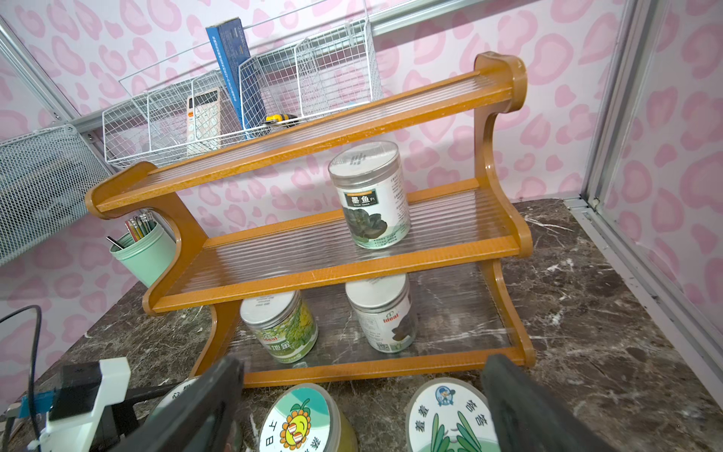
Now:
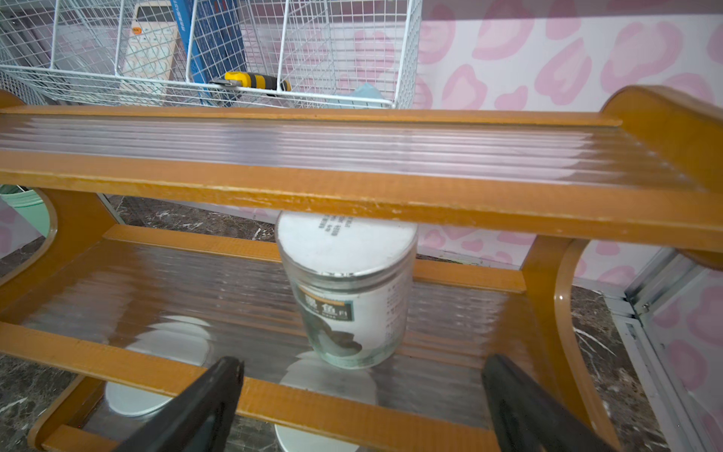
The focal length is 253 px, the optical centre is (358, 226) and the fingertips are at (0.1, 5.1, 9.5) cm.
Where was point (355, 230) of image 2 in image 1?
[367, 159]
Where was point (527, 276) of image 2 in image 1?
[477, 177]
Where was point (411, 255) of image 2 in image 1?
[399, 160]
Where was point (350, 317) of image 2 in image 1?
[376, 200]
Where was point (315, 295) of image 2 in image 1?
[356, 192]
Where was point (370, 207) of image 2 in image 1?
[372, 130]
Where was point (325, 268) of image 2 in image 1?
[358, 173]
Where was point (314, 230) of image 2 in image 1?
[348, 165]
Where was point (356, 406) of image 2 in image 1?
[393, 256]
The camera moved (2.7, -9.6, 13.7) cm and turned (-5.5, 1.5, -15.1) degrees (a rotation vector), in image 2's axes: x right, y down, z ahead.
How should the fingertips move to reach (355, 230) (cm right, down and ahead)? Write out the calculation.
Same point in image 1: (367, 159)
Lens distortion: small, but non-square pixels can throw off triangulation
Estimated depth ≈ 14.5 cm
Right of the camera = (x − centre x) × depth ÷ focal length = (355 − 358) × 14.5 ÷ 253 = -0.2 cm
Down from the camera = (y − centre y) × depth ÷ focal length = (230 − 226) × 14.5 ÷ 253 = 0.2 cm
Offset = (right, down, depth) − fingertips = (-0.2, 0.2, 14.5) − (0.1, 5.1, 9.5) = (-0.3, -4.9, 5.0) cm
Between the fingers? no
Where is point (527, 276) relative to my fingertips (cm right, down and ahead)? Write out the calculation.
Same point in image 1: (477, 177)
Lens distortion: small, but non-square pixels can throw off triangulation
Estimated depth ≈ 22.5 cm
Right of the camera ≈ 15.0 cm
Down from the camera ≈ 4.1 cm
Offset = (right, down, depth) − fingertips = (15.0, 4.1, 22.5) − (0.1, 5.1, 9.5) = (14.9, -1.0, 13.0) cm
Between the fingers? no
